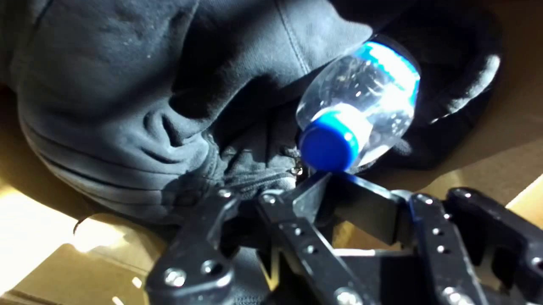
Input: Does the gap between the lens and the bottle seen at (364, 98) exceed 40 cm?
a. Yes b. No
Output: b
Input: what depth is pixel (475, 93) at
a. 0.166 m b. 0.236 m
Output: b
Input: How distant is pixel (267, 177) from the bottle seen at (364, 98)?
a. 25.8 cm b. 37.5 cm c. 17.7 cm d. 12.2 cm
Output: d
